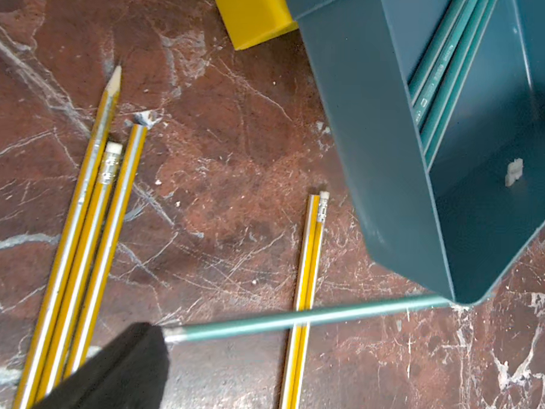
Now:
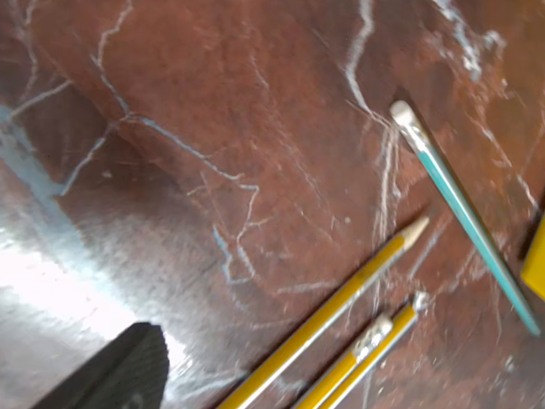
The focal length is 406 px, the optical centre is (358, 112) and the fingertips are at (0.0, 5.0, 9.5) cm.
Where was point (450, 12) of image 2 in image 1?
out of view
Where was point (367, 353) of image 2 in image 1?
[111, 178]
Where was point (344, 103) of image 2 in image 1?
out of view
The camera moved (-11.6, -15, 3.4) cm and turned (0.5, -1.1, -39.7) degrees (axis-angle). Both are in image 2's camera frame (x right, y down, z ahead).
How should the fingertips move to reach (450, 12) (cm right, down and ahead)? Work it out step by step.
Same point in image 1: out of view, so can't triangulate
Depth ≈ 14.7 cm
Right of the camera ≈ 3.4 cm
Down from the camera ≈ -3.4 cm
Offset = (right, down, depth) - fingertips = (3.4, -3.4, 14.7) - (0.0, 5.0, 9.5) = (3.4, -8.4, 5.2) cm
If I closed now, would that point be between the fingertips? no
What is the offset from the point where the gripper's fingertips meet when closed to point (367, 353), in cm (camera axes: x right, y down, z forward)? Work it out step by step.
Same point in image 1: (111, 178)
Lens distortion: small
Without the rotation = (111, 178) rotated by (-0.5, 1.1, 39.7) degrees = (135, 12)
Parallax in y = 12 - 353 = -341 px
Pixels from centre = 12 - 112 = -100 px
Depth = (focal length × move down - pixels from centre × move ahead) / parallax = (406 × (-15) - (-100) × 3.4) / (-341) = (-6090 - (-340)) / (-341) = -5750 / (-341) = 16.9 cm
Right of the camera ≈ 0.4 cm
Down from the camera ≈ 9.4 cm
Offset = (right, down, depth) - fingertips = (0.4, 9.4, 16.9) - (0.0, 5.0, 9.5) = (0.4, 4.4, 7.4) cm
If I closed now, would that point be between the fingertips? no
